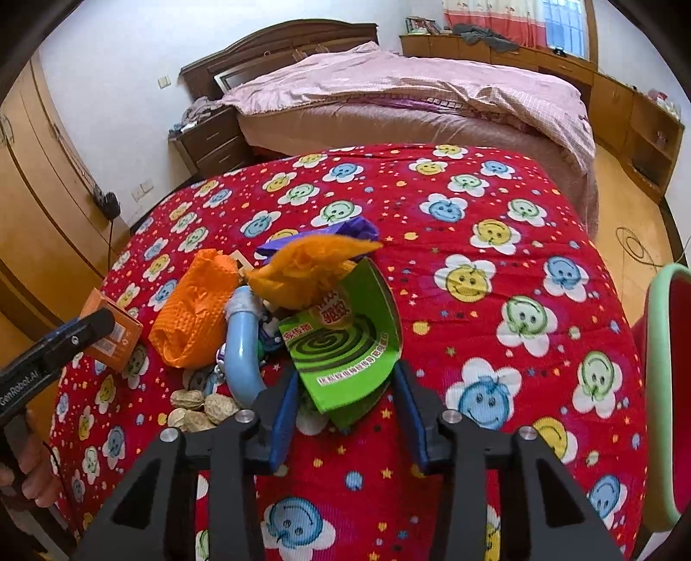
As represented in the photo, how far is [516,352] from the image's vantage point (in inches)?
4.59

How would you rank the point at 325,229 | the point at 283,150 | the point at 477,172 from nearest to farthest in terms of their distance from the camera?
the point at 325,229, the point at 477,172, the point at 283,150

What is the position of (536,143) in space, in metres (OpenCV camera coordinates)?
(0.489, -0.405, 0.461)

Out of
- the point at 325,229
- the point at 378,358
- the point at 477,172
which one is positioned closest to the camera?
the point at 378,358

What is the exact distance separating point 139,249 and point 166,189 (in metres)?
1.830

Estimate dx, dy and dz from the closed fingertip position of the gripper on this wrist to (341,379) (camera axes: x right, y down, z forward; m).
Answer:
(-0.003, -0.002, -0.017)

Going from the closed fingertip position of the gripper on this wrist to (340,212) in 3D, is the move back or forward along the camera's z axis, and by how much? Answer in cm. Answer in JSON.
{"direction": "forward", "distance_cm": 8.2}

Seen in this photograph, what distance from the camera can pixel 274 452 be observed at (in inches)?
2.64

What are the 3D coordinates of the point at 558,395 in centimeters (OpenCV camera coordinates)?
(10.8, 4.9, 9.7)

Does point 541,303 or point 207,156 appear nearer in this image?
point 541,303

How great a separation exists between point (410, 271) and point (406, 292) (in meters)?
0.017

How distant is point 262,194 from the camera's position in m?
0.260

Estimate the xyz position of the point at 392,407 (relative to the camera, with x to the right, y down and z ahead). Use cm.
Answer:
(2.2, 5.1, 11.7)

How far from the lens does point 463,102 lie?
56.2 cm

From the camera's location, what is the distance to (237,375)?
4.56 inches

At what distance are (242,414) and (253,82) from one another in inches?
83.96

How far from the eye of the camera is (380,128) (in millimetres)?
779

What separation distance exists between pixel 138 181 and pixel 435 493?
2.199 m

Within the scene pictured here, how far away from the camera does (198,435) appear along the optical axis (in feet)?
0.222

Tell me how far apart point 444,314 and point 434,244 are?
5.7cm

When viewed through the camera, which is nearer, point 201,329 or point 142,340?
point 201,329

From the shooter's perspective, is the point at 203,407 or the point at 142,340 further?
the point at 142,340

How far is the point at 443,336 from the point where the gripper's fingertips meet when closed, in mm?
53

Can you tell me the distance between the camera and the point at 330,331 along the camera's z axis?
0.433 ft

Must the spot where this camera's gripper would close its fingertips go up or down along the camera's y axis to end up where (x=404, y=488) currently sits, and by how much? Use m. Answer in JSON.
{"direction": "down", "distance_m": 0.047}

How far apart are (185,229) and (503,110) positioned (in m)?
0.777

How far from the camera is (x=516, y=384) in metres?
0.107
